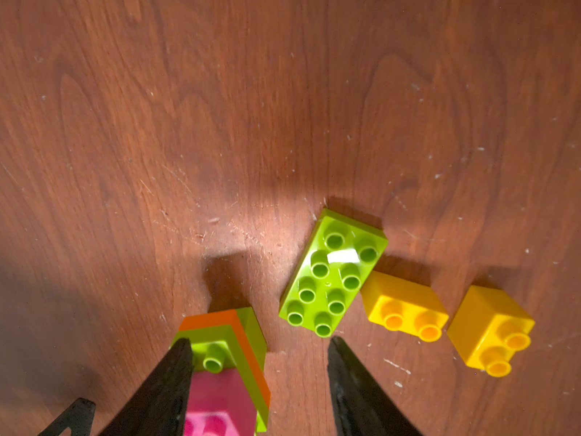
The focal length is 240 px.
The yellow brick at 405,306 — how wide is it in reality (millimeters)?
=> ~25mm
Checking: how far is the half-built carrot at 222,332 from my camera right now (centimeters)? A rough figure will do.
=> ~12cm
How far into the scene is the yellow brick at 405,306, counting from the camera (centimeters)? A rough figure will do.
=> ~11cm
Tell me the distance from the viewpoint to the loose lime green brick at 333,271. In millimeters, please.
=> ~119mm
